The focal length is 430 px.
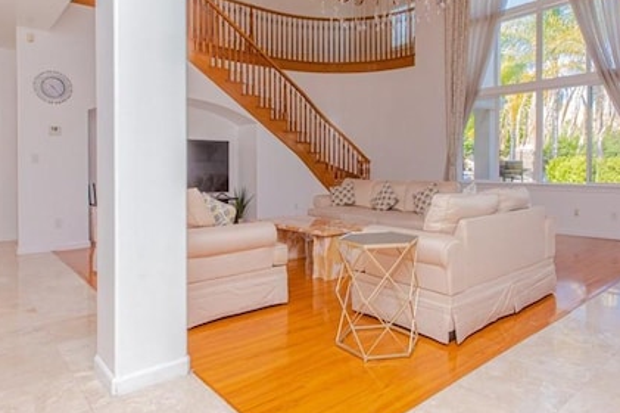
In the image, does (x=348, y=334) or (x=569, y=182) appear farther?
(x=569, y=182)

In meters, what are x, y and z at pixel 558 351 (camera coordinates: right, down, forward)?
(1.49, 0.86, 2.55)

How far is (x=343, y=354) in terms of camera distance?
2.63 meters

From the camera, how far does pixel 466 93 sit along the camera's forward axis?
7.35 m

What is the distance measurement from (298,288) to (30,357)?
6.66 feet

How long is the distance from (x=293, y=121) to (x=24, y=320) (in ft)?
16.5

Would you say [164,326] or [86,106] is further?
[86,106]

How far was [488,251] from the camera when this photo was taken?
292 centimetres

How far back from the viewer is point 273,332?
3.02 m

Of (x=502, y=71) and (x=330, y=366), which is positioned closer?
(x=330, y=366)

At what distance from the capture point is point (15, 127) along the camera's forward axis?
682cm

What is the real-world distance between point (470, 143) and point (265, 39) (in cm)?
432

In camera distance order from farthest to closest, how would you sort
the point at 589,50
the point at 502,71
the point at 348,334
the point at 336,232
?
the point at 502,71 → the point at 589,50 → the point at 336,232 → the point at 348,334

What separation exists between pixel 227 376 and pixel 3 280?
3370mm

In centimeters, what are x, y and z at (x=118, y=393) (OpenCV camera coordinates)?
(-90, 88, 222)

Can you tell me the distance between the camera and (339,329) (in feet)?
9.12

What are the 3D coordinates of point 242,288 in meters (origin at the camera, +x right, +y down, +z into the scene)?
(-0.49, 0.60, 3.34)

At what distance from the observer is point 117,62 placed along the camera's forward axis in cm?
206

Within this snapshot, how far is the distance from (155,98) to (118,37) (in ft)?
1.02

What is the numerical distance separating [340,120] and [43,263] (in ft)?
18.3

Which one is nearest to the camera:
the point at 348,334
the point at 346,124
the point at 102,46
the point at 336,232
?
the point at 102,46

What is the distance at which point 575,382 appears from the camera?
7.15 ft

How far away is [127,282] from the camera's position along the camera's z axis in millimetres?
2188
